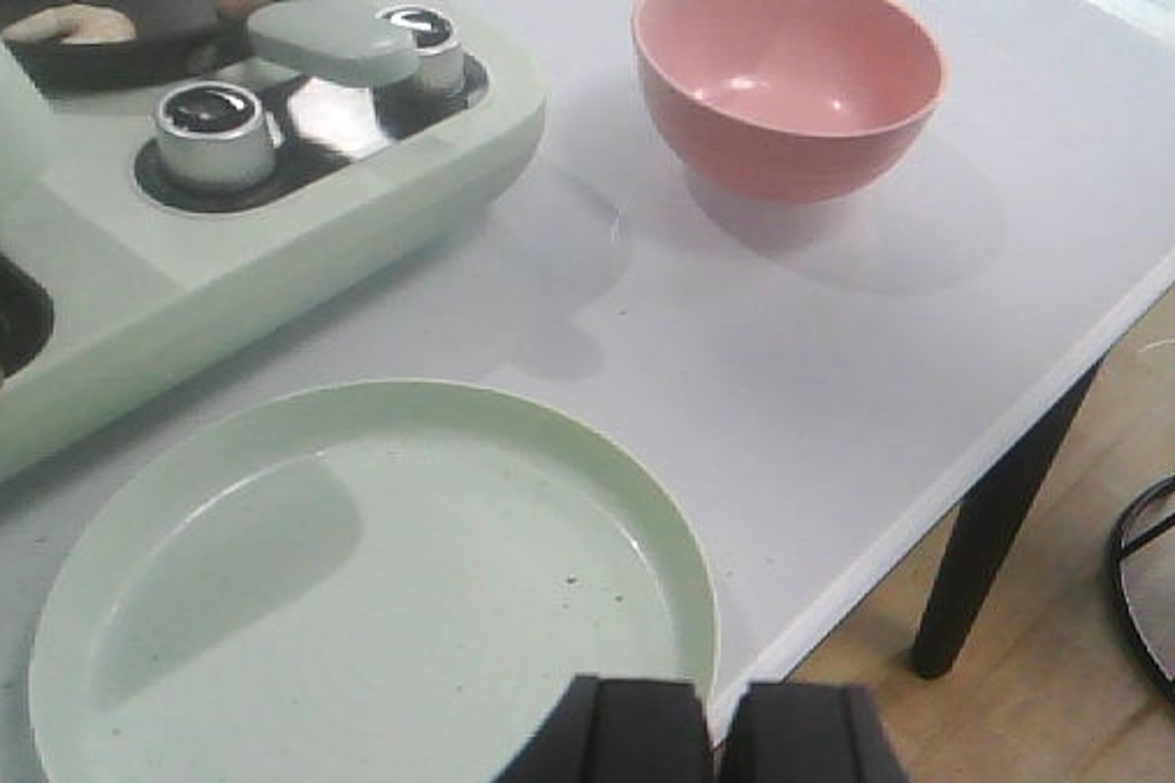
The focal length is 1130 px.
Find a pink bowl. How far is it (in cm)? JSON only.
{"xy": [791, 98], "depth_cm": 53.5}
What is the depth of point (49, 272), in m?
0.337
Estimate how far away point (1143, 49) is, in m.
0.650
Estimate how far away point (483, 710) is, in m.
0.329
